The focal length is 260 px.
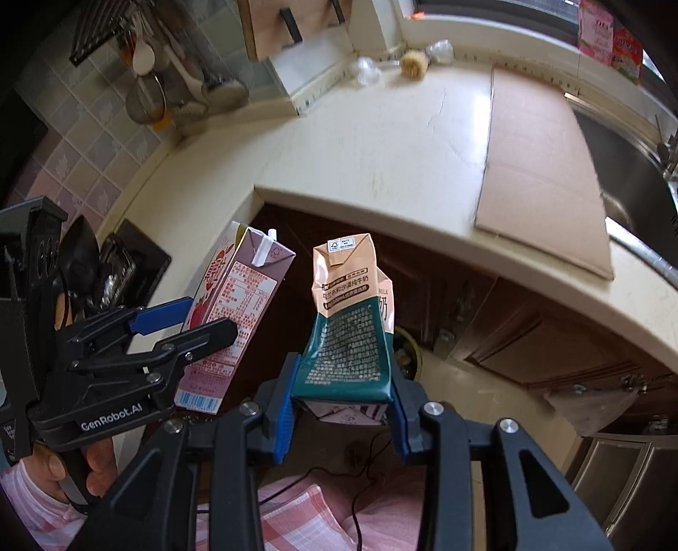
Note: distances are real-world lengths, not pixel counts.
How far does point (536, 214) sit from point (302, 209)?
278 mm

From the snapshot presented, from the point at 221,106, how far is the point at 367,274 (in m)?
0.552

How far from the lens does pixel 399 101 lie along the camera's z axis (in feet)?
1.083

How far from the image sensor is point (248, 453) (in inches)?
2.43

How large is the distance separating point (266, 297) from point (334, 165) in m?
0.219

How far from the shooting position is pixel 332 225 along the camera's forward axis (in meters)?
0.352

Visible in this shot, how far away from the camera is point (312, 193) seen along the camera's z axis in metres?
0.293

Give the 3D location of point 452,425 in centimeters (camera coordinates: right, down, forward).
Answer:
(3.5, 4.1, 6.7)

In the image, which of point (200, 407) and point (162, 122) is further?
point (162, 122)

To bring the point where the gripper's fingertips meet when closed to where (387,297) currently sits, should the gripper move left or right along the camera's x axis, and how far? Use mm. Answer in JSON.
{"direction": "right", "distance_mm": 25}

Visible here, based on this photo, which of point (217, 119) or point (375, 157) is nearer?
point (375, 157)

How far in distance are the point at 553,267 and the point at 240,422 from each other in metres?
0.256

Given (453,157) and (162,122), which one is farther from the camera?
(162,122)

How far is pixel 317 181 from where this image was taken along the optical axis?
0.982 ft

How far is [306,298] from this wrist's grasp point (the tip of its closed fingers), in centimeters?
49.5

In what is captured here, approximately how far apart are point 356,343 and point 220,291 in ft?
0.288

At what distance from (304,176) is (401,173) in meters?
0.124

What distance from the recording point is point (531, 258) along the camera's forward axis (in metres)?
0.186

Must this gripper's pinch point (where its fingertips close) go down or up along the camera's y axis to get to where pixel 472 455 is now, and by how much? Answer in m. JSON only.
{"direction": "down", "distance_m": 0.017}

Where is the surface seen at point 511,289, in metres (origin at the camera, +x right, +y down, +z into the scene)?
(0.196, -0.002, 0.253)

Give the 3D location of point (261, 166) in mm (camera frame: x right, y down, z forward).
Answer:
(-120, -191, 354)

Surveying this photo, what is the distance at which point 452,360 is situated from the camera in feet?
2.701

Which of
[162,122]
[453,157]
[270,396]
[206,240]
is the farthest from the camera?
[162,122]

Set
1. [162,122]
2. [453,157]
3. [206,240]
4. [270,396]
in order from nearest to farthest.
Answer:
[270,396] < [453,157] < [206,240] < [162,122]

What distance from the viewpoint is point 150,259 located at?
1.187ft

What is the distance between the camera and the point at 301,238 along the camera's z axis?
471 millimetres

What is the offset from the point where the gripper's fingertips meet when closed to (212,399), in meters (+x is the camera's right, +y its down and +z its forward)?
(-0.094, 0.042, 0.032)
